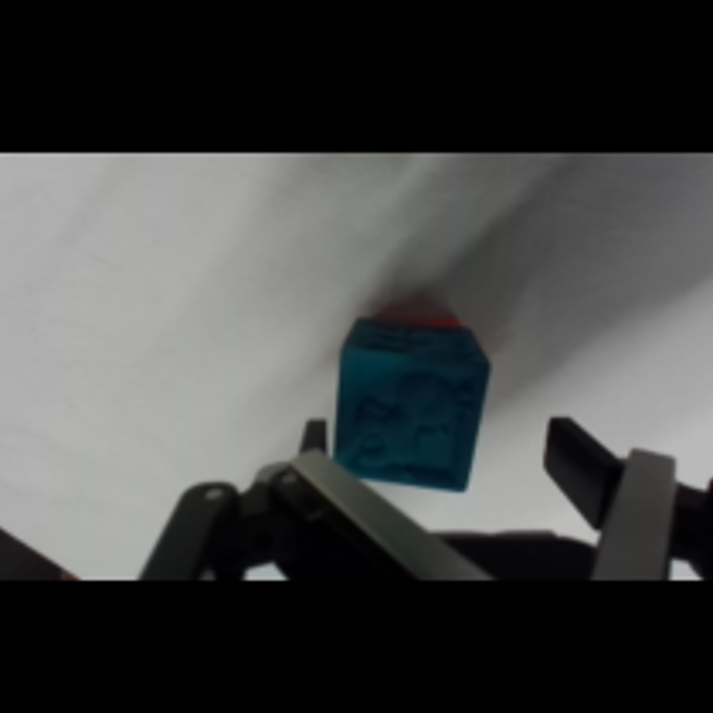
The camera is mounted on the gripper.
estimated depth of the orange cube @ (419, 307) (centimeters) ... 24
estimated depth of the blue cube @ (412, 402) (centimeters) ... 16
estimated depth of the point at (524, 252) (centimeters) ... 23
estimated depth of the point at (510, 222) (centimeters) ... 23
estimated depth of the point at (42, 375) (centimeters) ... 27
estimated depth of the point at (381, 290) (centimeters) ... 24
